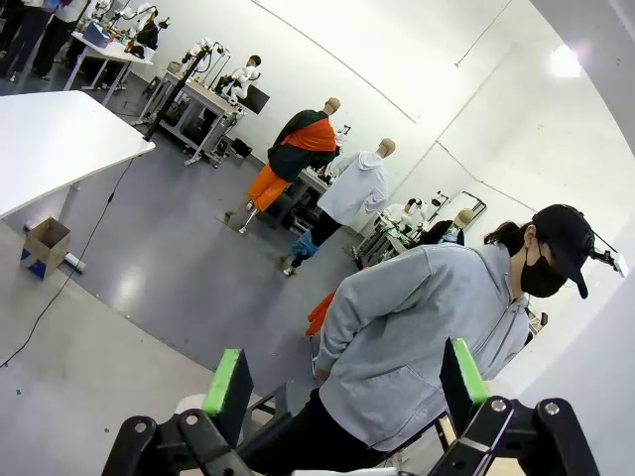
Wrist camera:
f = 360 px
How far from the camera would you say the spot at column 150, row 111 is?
14.4 feet
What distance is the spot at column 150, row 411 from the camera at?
4.7 feet
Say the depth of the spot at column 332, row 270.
14.8 feet
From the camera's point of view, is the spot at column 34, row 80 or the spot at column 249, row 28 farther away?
the spot at column 249, row 28
